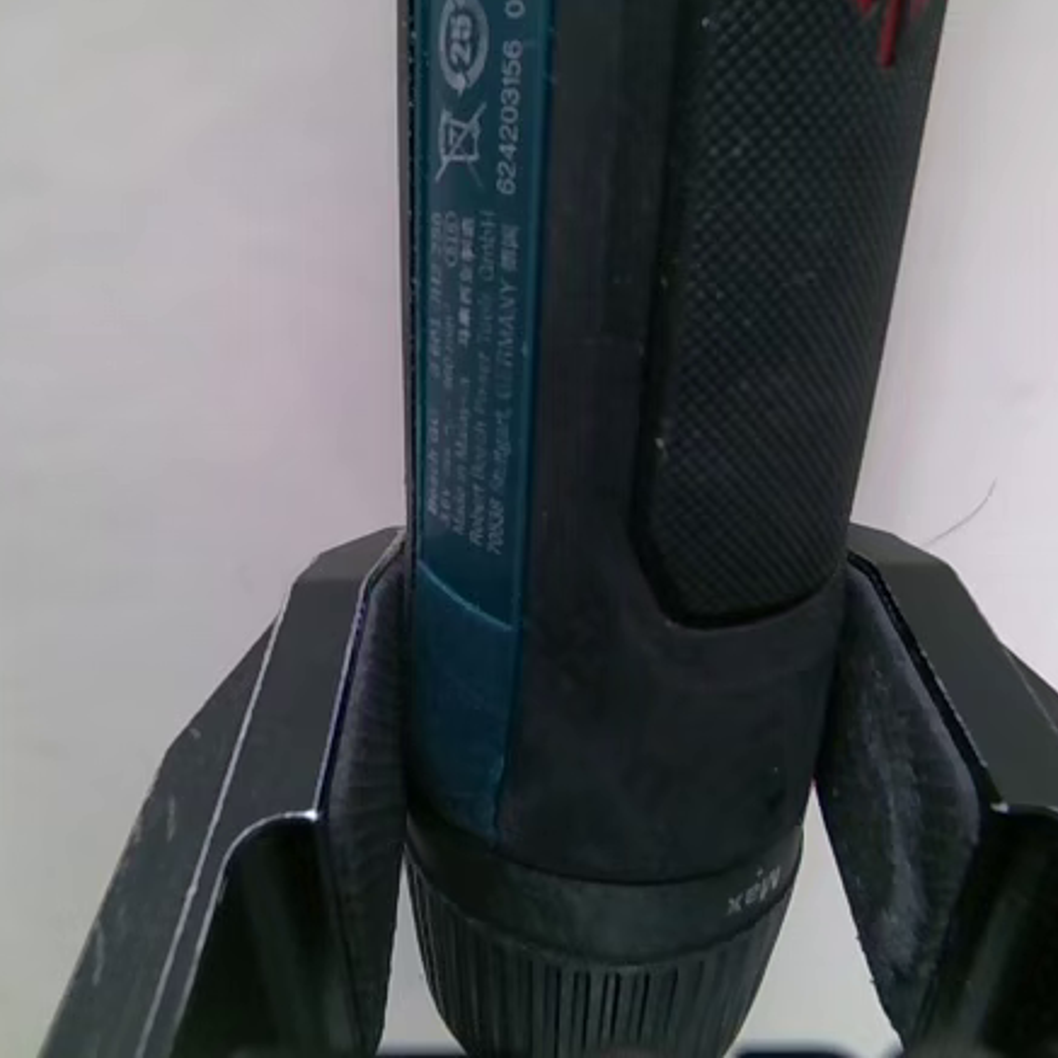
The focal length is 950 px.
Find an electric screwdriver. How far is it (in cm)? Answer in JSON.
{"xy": [664, 90], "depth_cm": 5.5}
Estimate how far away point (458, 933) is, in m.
0.081
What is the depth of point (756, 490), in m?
0.064
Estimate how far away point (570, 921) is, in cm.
7.5
